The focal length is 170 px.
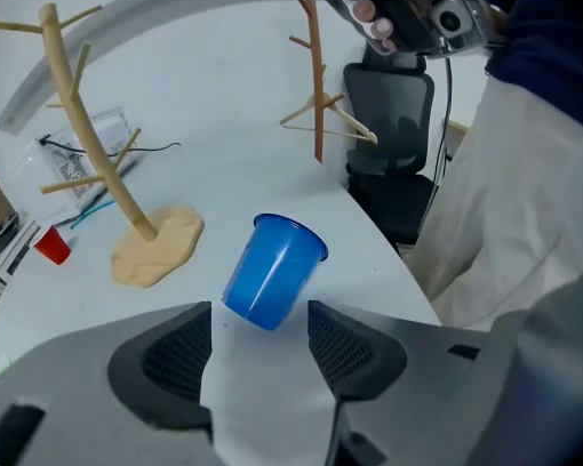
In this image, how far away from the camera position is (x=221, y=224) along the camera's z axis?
0.230 metres

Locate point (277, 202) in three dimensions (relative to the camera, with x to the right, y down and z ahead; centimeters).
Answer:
(-2.1, -4.5, 25.7)

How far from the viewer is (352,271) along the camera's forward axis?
6.79 inches

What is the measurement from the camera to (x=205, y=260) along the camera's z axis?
7.39 inches

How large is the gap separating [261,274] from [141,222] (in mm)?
191

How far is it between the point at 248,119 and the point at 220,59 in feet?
1.017

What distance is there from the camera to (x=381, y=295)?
0.153 m

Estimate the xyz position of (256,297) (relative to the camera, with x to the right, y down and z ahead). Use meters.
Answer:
(-0.023, 0.044, 0.113)

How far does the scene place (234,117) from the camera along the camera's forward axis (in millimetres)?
693

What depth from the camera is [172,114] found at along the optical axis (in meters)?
0.592

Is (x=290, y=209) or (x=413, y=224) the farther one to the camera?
(x=413, y=224)

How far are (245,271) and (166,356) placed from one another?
3.06 inches

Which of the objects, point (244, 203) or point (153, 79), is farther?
point (153, 79)

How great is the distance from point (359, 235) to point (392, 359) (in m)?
0.168

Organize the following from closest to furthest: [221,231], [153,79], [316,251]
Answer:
[316,251] → [221,231] → [153,79]

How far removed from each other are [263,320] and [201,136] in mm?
906

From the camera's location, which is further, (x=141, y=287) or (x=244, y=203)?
(x=244, y=203)

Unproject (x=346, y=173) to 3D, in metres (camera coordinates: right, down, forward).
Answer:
(0.352, -0.366, 1.038)

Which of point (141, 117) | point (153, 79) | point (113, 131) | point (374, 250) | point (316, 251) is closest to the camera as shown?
point (316, 251)

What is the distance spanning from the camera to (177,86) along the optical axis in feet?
1.691

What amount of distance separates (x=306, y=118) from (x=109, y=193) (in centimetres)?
81.7

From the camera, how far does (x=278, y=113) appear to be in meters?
0.736

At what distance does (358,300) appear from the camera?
15.2 centimetres
